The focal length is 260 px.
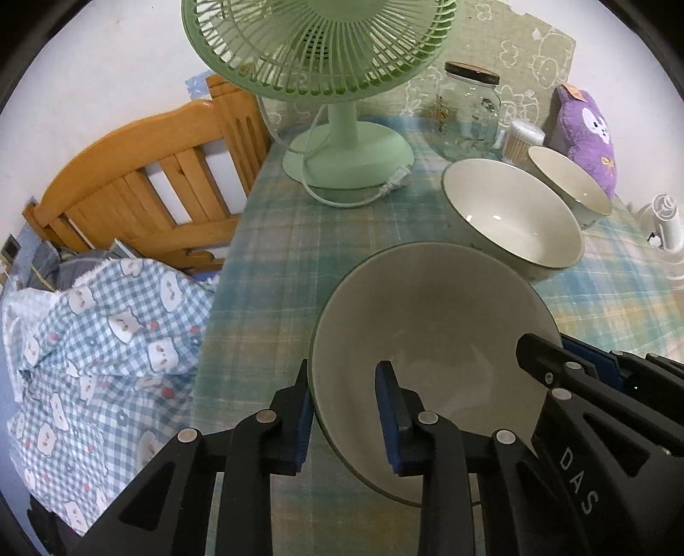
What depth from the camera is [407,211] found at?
0.247m

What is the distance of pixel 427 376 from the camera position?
14.0 centimetres

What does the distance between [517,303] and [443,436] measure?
9.1 centimetres

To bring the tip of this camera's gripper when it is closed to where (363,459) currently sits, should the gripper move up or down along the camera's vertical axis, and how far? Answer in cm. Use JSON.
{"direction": "down", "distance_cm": 2.5}

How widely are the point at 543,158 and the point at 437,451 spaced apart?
340mm

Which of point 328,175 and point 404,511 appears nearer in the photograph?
point 404,511

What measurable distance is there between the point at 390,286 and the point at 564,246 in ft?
0.518

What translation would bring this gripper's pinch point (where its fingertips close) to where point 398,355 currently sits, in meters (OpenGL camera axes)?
(0.030, 0.003, -0.013)

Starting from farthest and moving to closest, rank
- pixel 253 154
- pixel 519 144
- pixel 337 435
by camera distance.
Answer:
pixel 253 154 → pixel 519 144 → pixel 337 435

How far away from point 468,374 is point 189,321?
52.4 cm

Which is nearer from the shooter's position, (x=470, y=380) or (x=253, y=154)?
(x=470, y=380)

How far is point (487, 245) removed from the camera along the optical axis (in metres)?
0.139

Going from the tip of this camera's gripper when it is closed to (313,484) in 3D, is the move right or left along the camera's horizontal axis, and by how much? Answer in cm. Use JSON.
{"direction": "left", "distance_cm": 1.9}

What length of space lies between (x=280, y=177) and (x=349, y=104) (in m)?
0.122

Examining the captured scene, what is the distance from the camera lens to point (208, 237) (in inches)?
22.07

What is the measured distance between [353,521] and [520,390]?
0.411 ft

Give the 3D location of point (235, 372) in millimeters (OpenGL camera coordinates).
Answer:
(-79, -54, -173)

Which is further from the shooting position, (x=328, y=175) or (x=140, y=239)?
(x=140, y=239)

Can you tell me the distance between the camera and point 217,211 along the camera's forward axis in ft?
1.631

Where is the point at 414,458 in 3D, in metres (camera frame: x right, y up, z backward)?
(0.019, -0.045, -0.062)

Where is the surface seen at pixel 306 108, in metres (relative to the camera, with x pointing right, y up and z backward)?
(-0.063, 0.310, -0.347)

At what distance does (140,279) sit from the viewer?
19.49 inches

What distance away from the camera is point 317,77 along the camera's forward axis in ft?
0.464

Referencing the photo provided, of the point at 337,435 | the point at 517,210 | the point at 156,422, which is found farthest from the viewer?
the point at 156,422

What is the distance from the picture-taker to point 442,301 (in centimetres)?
13.8

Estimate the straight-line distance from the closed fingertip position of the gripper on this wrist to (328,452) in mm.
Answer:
64

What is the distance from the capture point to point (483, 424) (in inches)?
4.60
